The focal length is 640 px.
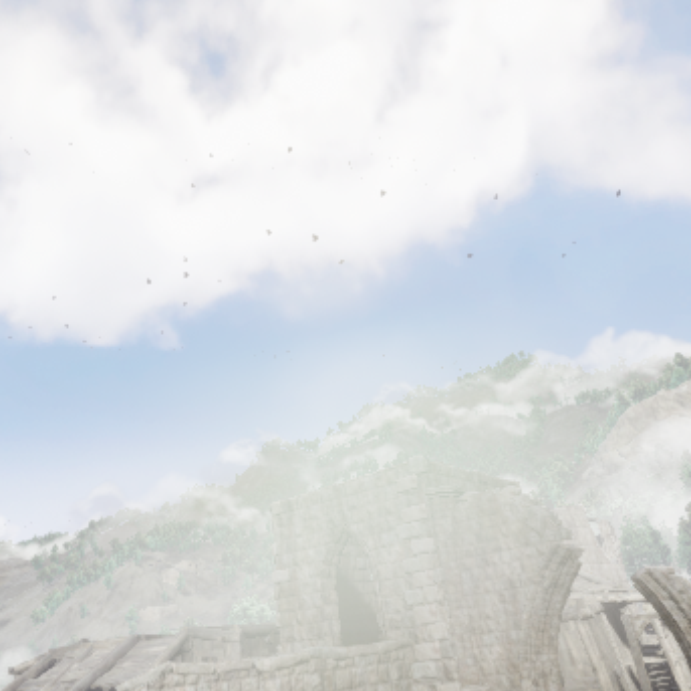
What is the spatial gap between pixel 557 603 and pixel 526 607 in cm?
74

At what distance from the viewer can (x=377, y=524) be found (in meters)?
18.5

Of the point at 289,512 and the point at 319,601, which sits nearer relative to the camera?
the point at 319,601

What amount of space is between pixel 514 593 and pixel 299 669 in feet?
18.3

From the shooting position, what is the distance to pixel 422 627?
1678cm

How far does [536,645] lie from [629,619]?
1243 cm

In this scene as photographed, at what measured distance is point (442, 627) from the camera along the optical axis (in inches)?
644

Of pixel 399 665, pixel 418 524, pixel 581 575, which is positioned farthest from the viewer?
pixel 581 575

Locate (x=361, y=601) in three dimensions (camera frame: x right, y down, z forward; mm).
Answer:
(544, 8914, 22566)

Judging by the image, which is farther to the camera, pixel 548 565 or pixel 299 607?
pixel 299 607

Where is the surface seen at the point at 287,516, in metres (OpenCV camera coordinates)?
(-1.89, 5.55, 20.85)

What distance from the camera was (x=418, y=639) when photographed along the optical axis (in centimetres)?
1676

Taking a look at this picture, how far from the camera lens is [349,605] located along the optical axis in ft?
72.3

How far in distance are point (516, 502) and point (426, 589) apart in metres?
3.27

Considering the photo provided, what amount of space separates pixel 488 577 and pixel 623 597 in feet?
57.1

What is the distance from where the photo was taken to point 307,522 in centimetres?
2023

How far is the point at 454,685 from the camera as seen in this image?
51.8 feet

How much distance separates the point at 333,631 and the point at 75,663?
42.9 feet

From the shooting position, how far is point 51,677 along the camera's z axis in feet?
82.1

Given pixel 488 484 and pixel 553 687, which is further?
pixel 488 484

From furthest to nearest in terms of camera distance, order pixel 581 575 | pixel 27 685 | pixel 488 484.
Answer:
pixel 581 575 > pixel 27 685 > pixel 488 484

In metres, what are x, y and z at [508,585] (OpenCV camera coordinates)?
(4.01, 5.95, 16.10)

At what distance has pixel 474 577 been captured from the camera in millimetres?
16695
